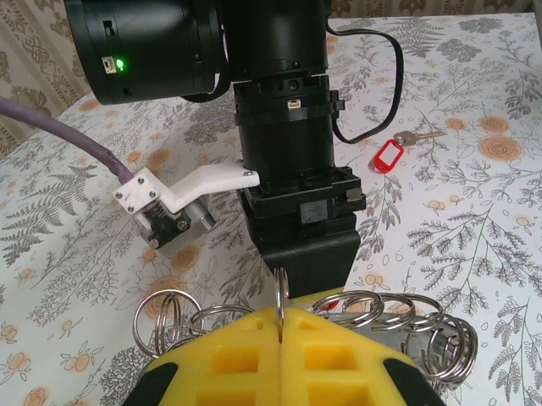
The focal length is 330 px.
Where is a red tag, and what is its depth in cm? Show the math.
Pixel: (390, 152)
Edge pixels: (379, 150), (397, 162)
Size in pixels = √((397 − 379)² + (162 − 150)²) = 22 px
Real size ≈ 2.2 cm
Depth = focal length × real size / size in pixels = 330 × 2.2 / 22 = 33.0 cm
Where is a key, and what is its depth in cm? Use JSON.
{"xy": [407, 139], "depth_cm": 37.0}
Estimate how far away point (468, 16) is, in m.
0.544
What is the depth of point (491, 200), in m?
0.296
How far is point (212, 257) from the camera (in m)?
0.308
